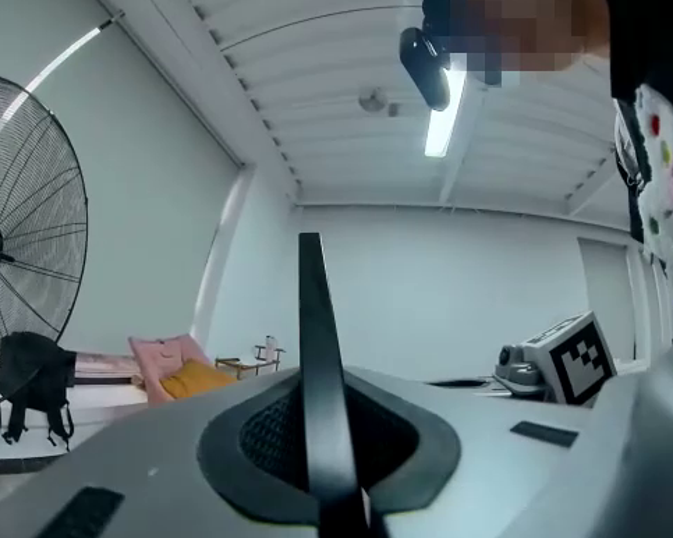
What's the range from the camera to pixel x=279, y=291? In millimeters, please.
2569
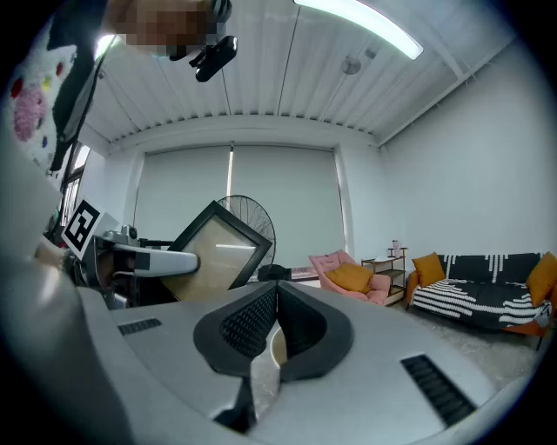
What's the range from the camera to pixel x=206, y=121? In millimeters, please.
1621
